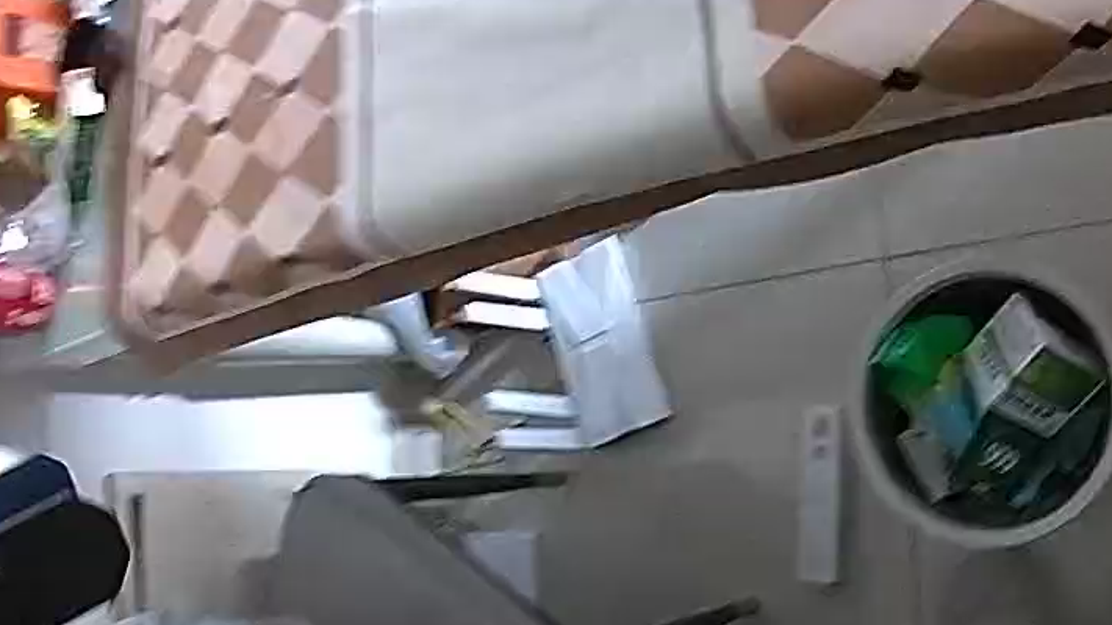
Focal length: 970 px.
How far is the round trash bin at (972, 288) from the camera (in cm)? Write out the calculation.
Physical size ≈ 23.9 cm
Edges: (954, 544), (1023, 268)
Size in pixels = √((1023 - 954)² + (544 - 268)²) = 284 px
Distance = focal length · physical size / size in pixels = 970 · 23.9 / 284 = 81.6 cm
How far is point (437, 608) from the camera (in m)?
0.831
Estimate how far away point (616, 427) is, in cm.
120.6
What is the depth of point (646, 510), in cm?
120.4
